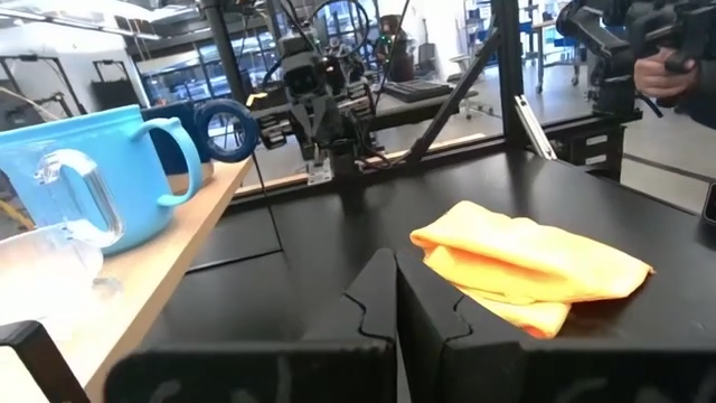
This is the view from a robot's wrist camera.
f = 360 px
Question: Which is at a greater distance from the camera, the point at (282, 49) or the point at (502, 82)?
Answer: point at (502, 82)

Question: Given the point at (147, 157) and the point at (337, 355), return the one farther from the camera.
Answer: point at (147, 157)

Question: what depth is the point at (63, 175) at
(in millimeters)
Answer: 156

Question: Depth-wise, which is further back, the point at (575, 204) or the point at (658, 246)?
Answer: point at (575, 204)

Question: Please estimate how far the point at (63, 175) lies from the point at (337, 355). (in millimeters)
Answer: 177

